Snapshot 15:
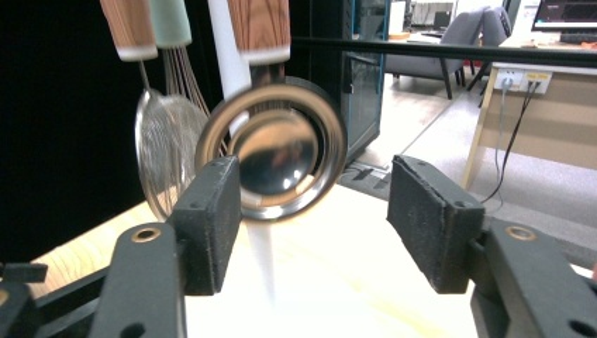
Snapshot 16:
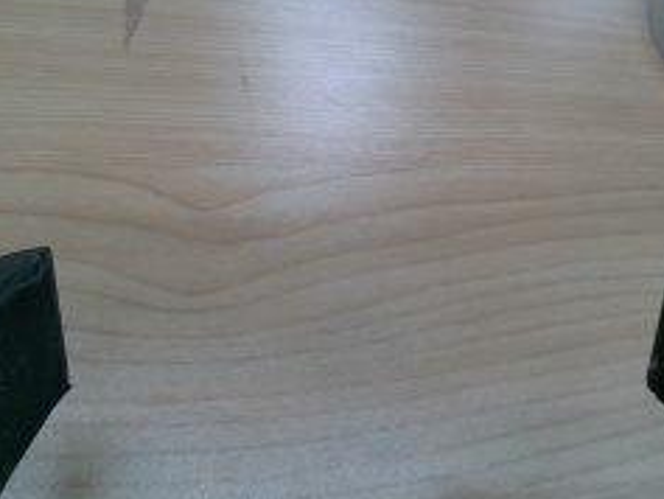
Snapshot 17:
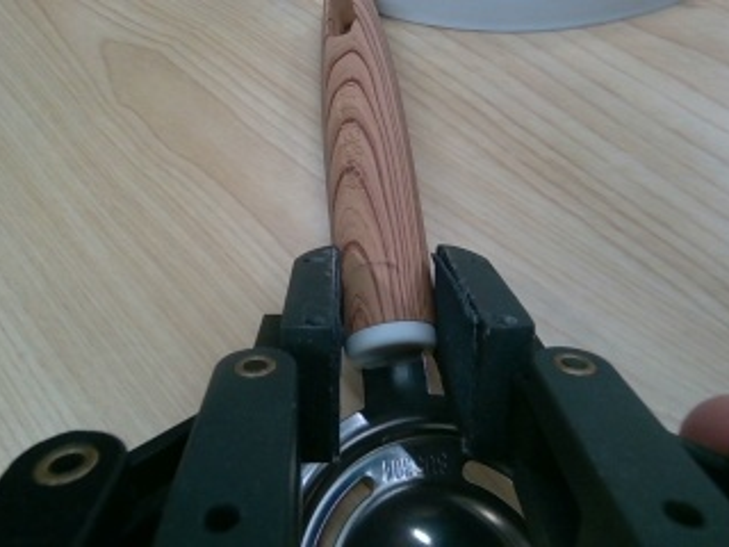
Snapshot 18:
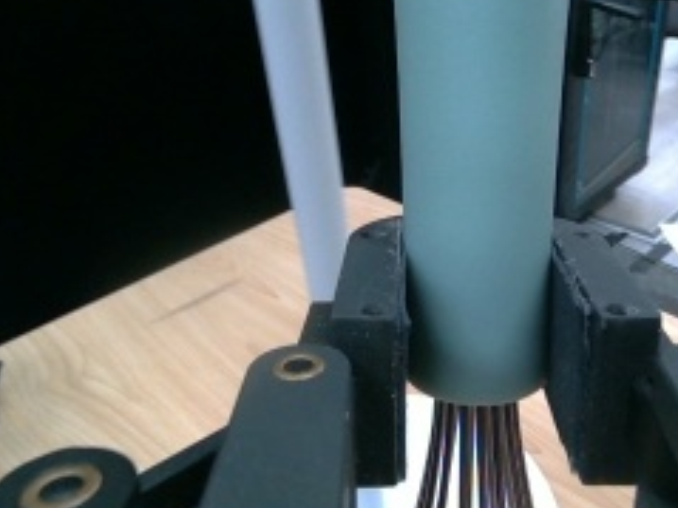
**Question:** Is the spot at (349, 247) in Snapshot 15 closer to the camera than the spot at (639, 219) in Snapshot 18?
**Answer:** Yes.

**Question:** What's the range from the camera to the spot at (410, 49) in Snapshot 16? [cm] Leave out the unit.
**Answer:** 20.6

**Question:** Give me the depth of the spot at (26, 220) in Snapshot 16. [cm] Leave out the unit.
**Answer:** 13.3

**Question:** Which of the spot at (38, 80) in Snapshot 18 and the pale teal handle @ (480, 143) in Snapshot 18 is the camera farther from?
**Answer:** spot at (38, 80) in Snapshot 18

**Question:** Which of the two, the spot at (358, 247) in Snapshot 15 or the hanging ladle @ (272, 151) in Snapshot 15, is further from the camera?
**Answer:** spot at (358, 247) in Snapshot 15

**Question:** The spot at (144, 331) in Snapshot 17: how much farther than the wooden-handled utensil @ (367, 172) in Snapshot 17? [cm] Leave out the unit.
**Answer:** 2.3

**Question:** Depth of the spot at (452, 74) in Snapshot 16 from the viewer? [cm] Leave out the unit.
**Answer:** 20.1

